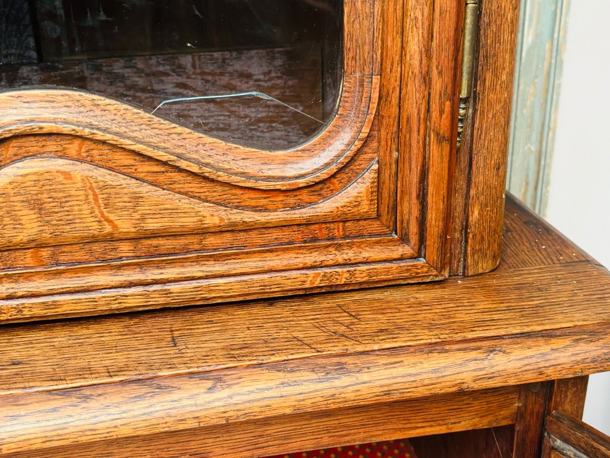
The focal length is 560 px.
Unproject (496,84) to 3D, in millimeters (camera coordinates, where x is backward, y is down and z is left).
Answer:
(-495, -127, -169)

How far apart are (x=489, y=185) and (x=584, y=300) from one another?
0.44ft

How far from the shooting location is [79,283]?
49 cm

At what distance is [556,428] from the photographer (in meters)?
0.52

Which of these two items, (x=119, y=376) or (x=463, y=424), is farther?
(x=463, y=424)

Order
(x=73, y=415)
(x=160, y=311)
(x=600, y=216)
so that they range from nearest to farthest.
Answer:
(x=73, y=415) < (x=160, y=311) < (x=600, y=216)

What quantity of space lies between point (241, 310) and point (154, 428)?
0.44ft

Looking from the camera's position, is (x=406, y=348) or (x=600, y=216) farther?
(x=600, y=216)

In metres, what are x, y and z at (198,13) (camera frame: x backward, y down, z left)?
(-0.48, -0.18, 0.09)

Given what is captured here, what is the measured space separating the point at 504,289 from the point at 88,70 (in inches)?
16.4

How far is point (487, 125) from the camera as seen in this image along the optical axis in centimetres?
51

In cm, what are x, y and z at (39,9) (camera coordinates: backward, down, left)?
(-45, -17, 21)

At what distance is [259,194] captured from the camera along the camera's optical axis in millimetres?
496

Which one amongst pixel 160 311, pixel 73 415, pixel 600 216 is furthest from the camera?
pixel 600 216

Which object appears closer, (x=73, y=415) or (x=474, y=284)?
(x=73, y=415)

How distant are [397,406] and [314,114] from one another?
0.88 feet

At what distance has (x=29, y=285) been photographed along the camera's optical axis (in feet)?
1.58

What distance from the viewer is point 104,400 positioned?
0.42 meters

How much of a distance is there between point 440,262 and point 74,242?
333 millimetres

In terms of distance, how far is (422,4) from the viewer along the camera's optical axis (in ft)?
1.51

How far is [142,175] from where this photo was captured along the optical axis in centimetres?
47

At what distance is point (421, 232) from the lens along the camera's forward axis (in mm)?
532

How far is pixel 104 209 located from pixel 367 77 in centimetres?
25
